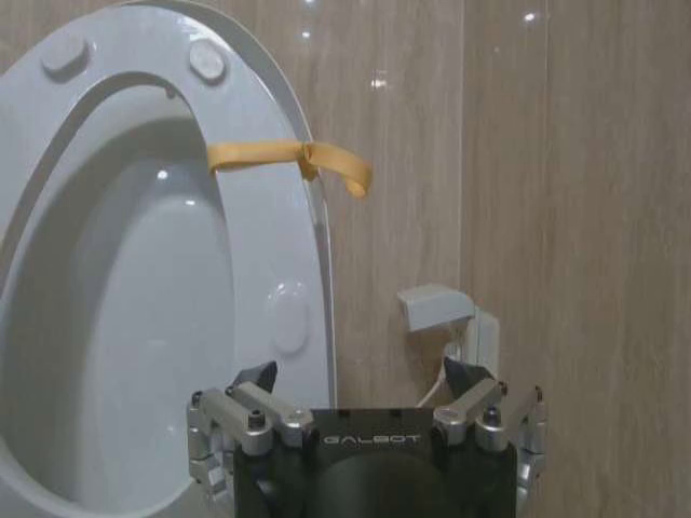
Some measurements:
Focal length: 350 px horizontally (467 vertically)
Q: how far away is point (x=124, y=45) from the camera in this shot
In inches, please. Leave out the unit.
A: 12.9
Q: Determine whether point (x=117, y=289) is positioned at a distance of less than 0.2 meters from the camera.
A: no
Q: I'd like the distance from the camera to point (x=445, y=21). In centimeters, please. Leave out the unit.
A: 59.0
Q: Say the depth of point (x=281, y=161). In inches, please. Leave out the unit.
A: 12.5
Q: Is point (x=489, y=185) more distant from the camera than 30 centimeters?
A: yes
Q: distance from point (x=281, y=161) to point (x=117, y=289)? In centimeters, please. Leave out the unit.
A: 20.5
